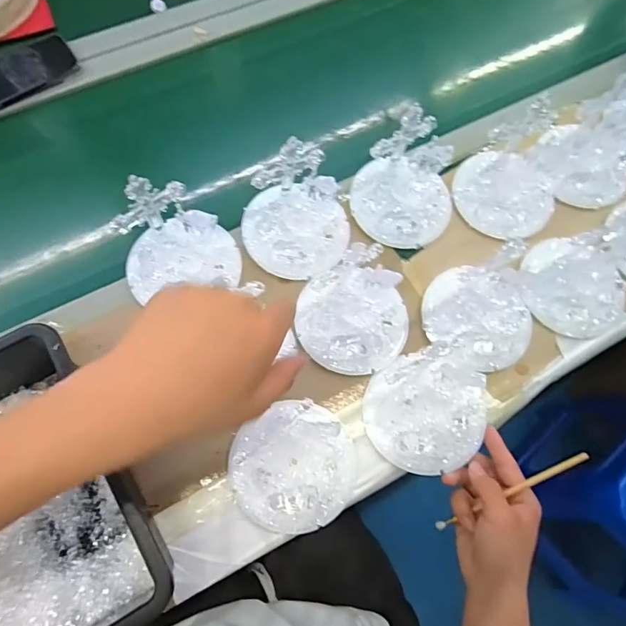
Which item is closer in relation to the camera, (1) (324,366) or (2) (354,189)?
(1) (324,366)

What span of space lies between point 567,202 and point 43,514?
729 mm

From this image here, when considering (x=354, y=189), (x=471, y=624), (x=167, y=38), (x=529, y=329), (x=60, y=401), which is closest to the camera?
(x=60, y=401)

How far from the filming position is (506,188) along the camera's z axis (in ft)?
1.932

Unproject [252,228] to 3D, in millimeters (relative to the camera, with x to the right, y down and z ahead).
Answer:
(-74, -102, 537)

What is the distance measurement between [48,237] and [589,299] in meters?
0.775

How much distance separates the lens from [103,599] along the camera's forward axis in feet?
1.264

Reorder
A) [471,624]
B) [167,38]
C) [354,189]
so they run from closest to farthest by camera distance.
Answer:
[471,624], [354,189], [167,38]

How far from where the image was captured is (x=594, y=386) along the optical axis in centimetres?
118.1

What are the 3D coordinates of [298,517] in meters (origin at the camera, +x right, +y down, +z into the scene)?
(-0.015, 0.205, 0.426)

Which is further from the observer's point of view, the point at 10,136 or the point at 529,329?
the point at 10,136

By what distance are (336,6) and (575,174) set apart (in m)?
0.423

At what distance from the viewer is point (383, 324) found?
1.660ft

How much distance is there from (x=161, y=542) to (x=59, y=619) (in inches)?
4.09

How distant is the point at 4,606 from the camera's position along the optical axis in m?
0.379

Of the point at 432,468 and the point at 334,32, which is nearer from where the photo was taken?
the point at 432,468

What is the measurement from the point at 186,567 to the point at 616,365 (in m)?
1.161

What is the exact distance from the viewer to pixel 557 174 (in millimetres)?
610

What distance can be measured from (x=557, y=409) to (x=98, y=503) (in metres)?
1.207

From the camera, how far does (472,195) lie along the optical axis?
0.582 m

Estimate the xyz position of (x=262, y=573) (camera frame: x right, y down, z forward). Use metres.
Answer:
(-0.063, 0.327, 0.528)

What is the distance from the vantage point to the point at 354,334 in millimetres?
492

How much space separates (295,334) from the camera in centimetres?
49.9
